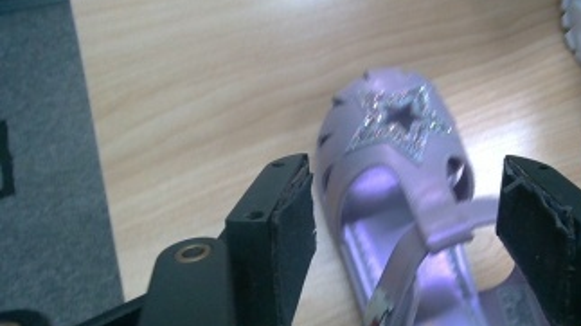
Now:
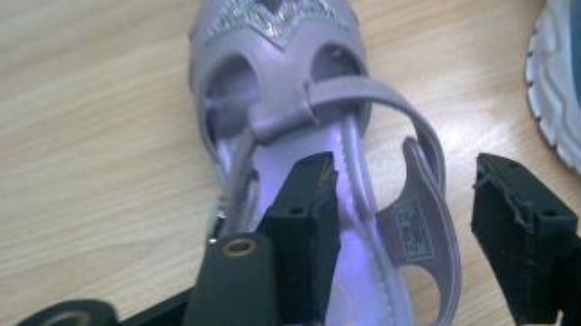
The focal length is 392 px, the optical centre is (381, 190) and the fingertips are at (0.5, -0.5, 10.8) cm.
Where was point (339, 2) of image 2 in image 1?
[448, 119]
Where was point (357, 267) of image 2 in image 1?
out of view
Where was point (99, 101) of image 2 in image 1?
[237, 184]
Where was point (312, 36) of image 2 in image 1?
[439, 151]
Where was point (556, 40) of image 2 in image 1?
out of view
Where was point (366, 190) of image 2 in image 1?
[472, 273]
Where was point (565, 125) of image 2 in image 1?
out of view
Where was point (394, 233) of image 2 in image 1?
[497, 311]
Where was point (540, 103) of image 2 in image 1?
out of view
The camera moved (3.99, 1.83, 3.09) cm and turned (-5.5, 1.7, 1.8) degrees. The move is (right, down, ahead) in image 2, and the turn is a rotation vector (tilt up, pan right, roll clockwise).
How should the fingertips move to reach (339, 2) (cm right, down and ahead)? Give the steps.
Match in image 1: (448, 119)
Lens distortion: small
With the camera's turn undone = (448, 119) rotated by (5.5, -1.7, -1.8) degrees = (435, 78)
Shift in x = 435 − 339 = 96 px
Pixels from centre = 435 − 381 = 54 px
Depth = (focal length × move right − pixels from centre × move ahead) / shift = (392 × 3.99 − 54 × 3.09) / 96 = (1564.08 − 166.86) / 96 = 1397.22 / 96 = 14.6 cm
Right of the camera = (x − centre x) × depth / focal length = (339 − 381) × 14.6 / 392 = -1.6 cm
Down from the camera = (y − centre y) × depth / focal length = (2 − 190) × 14.6 / 392 = -7.0 cm
Offset = (right, down, depth) − fingertips = (-1.6, -7.0, 14.6) − (0.5, -0.5, 10.8) = (-2.1, -6.5, 3.8) cm
Between the fingers? no
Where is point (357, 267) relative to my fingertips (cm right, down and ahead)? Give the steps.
Match in image 1: out of view, so can't triangulate
Estimated depth ≈ 14.0 cm
Right of the camera = (x − centre x) × depth / focal length = (357 − 381) × 14.0 / 392 = -0.9 cm
Down from the camera = (y − centre y) × depth / focal length = (267 − 190) × 14.0 / 392 = 2.8 cm
Offset = (right, down, depth) − fingertips = (-0.9, 2.8, 14.0) − (0.5, -0.5, 10.8) = (-1.4, 3.3, 3.2) cm
Between the fingers? no
